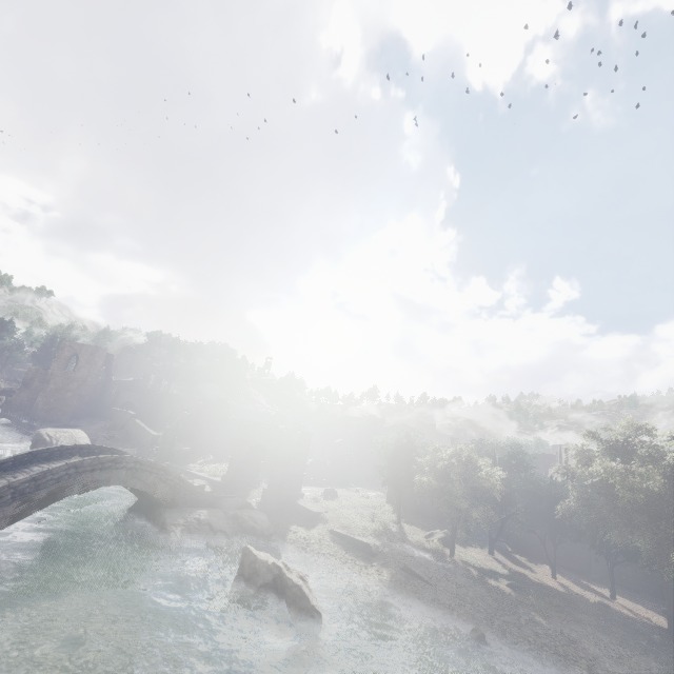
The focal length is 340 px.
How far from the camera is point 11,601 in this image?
1288 cm

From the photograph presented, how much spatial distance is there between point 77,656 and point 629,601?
3525cm

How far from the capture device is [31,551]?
16.9 metres

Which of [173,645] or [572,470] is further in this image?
[572,470]

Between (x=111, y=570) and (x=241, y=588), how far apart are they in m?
6.83

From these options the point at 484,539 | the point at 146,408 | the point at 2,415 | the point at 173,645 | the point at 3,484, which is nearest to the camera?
the point at 173,645

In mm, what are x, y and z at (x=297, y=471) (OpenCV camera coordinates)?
(-3609, 12271, 30797)

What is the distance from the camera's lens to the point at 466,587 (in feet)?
70.3

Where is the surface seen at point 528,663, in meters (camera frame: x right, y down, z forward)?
(9.06, 15.49, 15.97)

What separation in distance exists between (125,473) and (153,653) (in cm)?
974

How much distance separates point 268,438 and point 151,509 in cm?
1138

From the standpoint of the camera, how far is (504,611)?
19.6 metres

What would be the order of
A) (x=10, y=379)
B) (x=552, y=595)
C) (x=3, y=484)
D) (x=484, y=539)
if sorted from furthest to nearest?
(x=10, y=379)
(x=484, y=539)
(x=552, y=595)
(x=3, y=484)

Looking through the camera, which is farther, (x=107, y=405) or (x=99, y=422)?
(x=107, y=405)

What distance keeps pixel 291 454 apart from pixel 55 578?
56.8ft

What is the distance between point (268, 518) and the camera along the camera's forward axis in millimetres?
25141

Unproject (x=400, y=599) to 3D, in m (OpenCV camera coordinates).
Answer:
(3.66, 15.08, 19.34)

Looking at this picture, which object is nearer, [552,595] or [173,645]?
[173,645]

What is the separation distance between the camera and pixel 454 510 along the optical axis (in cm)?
2362

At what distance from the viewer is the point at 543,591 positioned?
2305 cm

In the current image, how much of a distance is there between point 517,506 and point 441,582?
40.9ft

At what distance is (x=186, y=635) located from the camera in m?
13.7

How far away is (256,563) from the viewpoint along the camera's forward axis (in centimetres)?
1683
